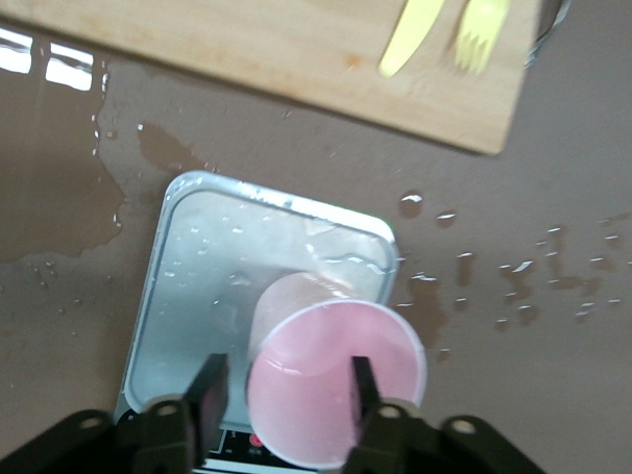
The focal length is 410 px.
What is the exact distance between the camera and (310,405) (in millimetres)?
197

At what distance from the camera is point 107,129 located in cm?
24.4

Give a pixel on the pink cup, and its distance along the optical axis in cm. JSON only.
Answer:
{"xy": [337, 375], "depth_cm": 21.2}

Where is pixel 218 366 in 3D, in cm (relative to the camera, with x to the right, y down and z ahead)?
(-3.6, 4.7, 14.7)

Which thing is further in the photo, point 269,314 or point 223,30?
point 223,30

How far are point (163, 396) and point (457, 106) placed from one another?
10.25 inches

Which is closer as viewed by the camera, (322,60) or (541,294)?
(322,60)

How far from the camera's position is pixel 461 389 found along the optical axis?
1.059 ft

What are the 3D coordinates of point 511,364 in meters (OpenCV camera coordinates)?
(0.159, 0.104, 0.327)

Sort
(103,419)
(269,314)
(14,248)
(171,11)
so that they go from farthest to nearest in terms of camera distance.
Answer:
(14,248)
(171,11)
(269,314)
(103,419)

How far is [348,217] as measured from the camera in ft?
0.809

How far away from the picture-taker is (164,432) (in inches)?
4.05

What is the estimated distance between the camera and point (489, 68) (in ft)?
0.867

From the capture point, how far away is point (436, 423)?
12.77 inches

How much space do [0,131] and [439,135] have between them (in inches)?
10.59

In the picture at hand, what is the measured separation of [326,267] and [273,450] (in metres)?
0.107

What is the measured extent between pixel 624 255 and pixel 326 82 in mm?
281

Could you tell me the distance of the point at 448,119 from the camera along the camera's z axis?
0.874 ft
